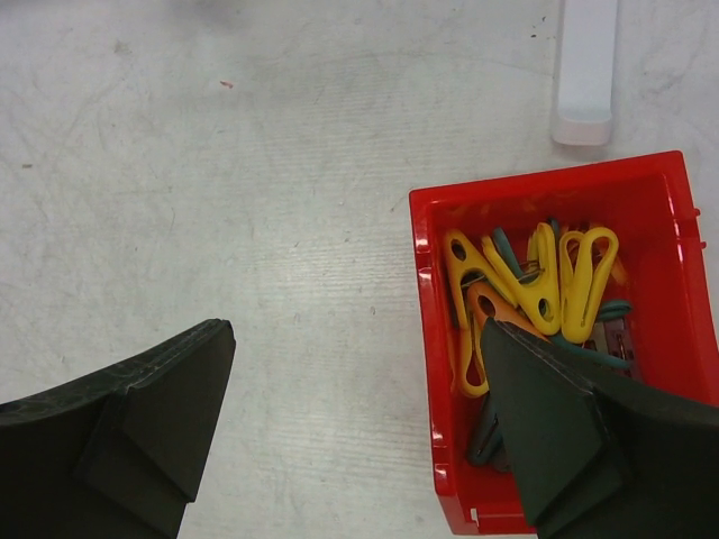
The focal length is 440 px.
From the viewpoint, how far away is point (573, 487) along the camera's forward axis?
0.087 metres

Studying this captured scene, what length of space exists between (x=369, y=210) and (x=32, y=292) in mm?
289

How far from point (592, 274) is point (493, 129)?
11.9 centimetres

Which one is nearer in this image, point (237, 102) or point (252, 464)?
point (252, 464)

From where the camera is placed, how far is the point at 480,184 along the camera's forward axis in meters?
0.205

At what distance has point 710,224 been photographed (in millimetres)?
248

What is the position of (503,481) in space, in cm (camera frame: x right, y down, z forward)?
(7.9, 11.6, 23.8)

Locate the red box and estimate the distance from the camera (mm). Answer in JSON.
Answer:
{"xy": [539, 186], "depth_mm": 199}

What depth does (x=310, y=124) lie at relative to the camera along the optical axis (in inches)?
12.41

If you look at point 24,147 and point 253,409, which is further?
point 24,147

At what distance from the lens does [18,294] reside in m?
0.364

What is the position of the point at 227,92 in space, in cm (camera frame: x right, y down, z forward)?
(-9.9, -13.4, 33.5)

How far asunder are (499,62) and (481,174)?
76 millimetres

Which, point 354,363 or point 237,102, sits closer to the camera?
point 354,363

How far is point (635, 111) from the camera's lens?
26.4 cm

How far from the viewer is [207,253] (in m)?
0.324

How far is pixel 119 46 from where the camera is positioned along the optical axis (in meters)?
0.365

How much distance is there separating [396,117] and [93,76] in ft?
0.867
